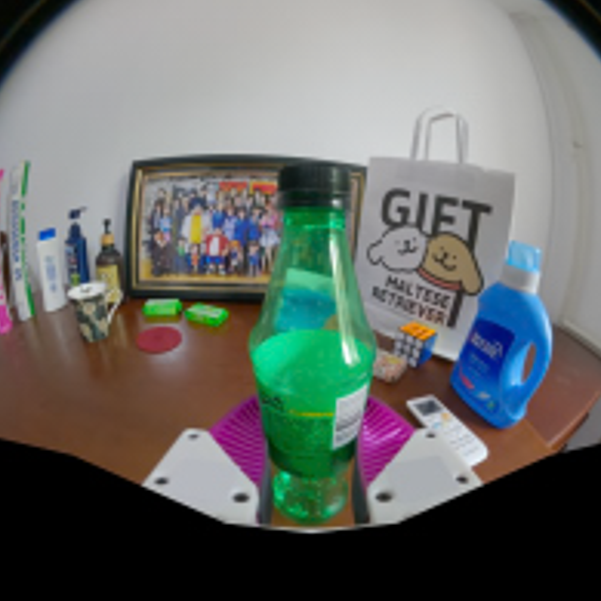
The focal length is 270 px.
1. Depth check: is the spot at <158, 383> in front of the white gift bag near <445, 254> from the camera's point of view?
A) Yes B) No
A
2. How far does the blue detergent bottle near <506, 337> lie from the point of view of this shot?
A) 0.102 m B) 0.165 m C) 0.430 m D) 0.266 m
D
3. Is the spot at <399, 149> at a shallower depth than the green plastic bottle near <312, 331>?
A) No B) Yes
A
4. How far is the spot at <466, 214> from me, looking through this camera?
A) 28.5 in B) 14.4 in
B
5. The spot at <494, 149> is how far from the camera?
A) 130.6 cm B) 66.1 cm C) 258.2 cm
B
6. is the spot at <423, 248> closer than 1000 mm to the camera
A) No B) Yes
B
